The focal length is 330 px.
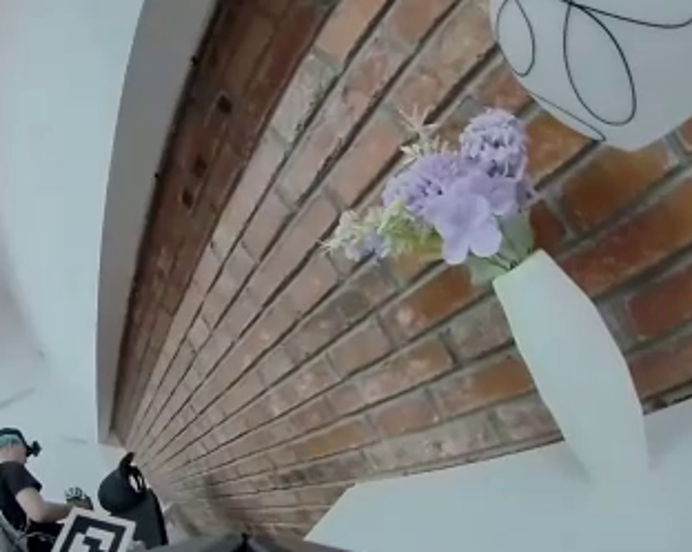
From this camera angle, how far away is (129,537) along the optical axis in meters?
0.170

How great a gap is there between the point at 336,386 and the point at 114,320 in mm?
727

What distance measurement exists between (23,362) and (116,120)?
111.18 inches

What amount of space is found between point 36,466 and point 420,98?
2925 mm

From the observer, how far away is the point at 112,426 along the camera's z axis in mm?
1851

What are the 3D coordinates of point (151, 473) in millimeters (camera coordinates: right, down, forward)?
(-1205, 1236, 1628)

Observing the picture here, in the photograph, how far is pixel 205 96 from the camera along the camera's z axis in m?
0.503

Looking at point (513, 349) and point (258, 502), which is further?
point (258, 502)

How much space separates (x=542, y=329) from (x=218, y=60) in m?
0.533

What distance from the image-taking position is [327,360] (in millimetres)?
526

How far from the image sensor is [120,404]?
1444 mm

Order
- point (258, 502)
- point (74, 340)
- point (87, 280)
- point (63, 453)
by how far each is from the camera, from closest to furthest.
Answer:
1. point (87, 280)
2. point (258, 502)
3. point (74, 340)
4. point (63, 453)

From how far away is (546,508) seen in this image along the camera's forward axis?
0.275m

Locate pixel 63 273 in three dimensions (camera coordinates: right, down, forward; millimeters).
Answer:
(-843, -58, 804)

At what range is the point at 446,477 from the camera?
0.429m

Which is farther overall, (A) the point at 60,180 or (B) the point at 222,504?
(B) the point at 222,504

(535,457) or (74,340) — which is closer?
(535,457)

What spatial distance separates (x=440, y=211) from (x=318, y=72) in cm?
28.2

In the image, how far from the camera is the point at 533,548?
0.237 meters

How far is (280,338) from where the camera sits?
57.3 centimetres

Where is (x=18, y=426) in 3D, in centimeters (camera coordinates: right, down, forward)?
(-244.9, 102.1, 156.4)

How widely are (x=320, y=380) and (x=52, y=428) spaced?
2.652 meters

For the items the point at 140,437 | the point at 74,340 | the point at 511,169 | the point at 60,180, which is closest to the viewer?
the point at 511,169
